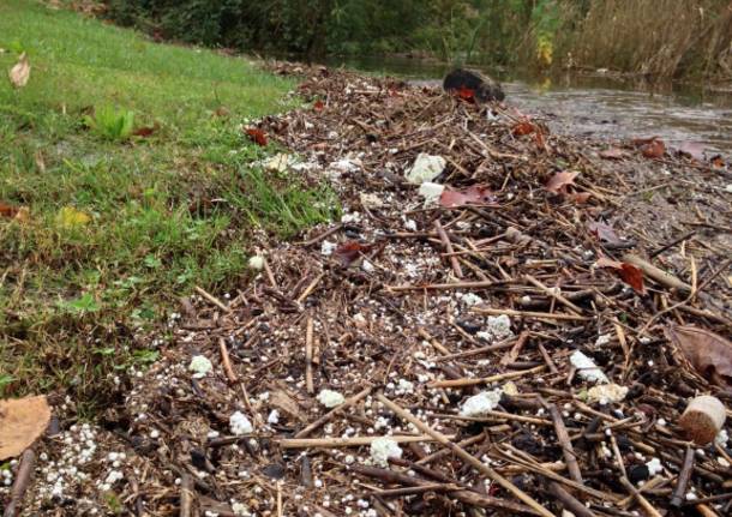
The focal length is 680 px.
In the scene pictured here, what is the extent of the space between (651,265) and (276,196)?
135 centimetres

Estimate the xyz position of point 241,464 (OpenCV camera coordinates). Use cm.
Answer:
(-29, 48, 156)

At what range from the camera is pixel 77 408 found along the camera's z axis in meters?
1.72

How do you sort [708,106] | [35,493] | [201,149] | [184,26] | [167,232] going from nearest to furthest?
[35,493] → [167,232] → [201,149] → [708,106] → [184,26]

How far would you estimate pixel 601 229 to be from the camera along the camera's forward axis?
8.05 ft

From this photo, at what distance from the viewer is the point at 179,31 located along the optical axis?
1104cm

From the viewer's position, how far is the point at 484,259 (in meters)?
2.24

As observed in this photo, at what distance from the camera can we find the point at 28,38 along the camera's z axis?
5.50 m

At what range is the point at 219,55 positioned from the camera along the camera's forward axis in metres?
7.83

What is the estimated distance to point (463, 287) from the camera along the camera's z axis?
2131 mm

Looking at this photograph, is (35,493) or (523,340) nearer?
(35,493)

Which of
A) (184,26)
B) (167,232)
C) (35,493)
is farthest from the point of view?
(184,26)

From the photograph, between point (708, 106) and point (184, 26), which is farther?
point (184, 26)

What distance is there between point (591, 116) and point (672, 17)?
11.6ft

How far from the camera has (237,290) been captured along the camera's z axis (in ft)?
7.13

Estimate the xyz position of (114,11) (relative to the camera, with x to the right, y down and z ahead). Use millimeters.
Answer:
(-4184, -4114, 11242)

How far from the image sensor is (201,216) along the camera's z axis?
255 centimetres

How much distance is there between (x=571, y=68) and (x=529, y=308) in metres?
7.76

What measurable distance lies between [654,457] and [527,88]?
6.18 metres

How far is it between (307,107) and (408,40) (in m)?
8.33

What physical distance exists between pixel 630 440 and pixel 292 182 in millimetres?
1619

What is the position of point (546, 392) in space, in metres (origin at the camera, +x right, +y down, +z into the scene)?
(0.46, 0.34, 1.72)

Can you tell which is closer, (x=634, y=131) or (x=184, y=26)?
(x=634, y=131)
